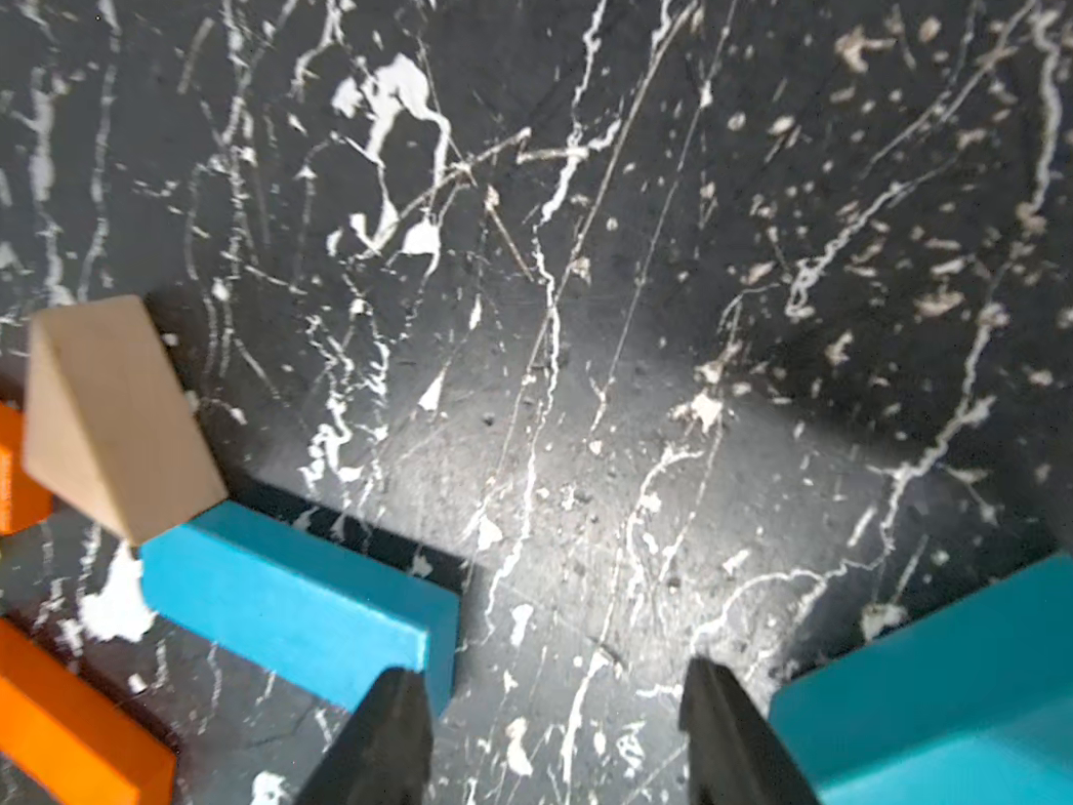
Q: What is the real-world size of the seated wood block seen at (118,451) at its longest?
(1) 10.0 cm
(2) 3.3 cm
(3) 5.8 cm
A: (3)
Q: From where this photo was taken, how far away is the seated wood block seen at (118,451)?
(1) 4.9 cm
(2) 9.1 cm
(3) 31.1 cm
(4) 16.8 cm
A: (4)
Q: How far does the smoothly painted orange block seen at (43,717) lie from the point of view of this shot?
(1) 31.4 cm
(2) 15.1 cm
(3) 21.8 cm
(4) 10.5 cm
A: (3)
